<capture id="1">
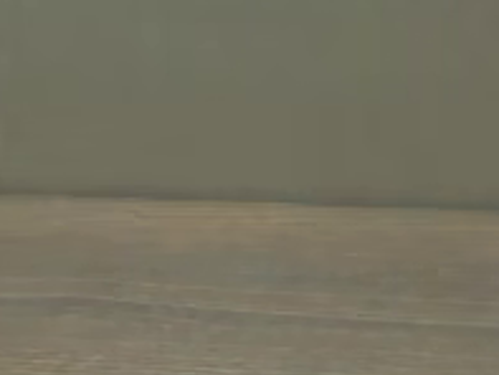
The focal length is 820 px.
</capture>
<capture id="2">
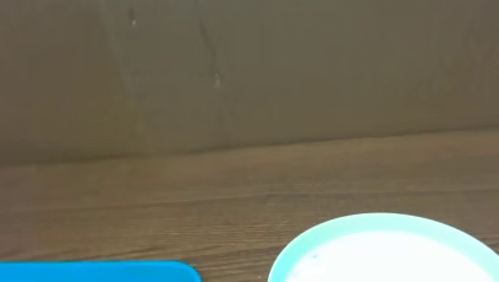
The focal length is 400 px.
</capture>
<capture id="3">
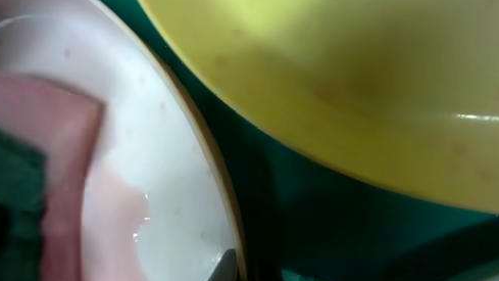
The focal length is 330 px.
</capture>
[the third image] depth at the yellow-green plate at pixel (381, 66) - 84 mm
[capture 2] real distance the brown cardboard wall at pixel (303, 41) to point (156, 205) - 300 mm
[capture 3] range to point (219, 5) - 96 mm
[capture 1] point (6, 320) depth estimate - 462 mm
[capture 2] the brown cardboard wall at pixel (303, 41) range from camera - 554 mm
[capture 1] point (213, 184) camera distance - 613 mm
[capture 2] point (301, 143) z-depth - 625 mm
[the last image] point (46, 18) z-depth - 116 mm
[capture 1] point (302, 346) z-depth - 449 mm
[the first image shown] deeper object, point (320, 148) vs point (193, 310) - point (320, 148)
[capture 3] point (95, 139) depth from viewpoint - 116 mm
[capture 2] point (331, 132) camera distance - 607 mm
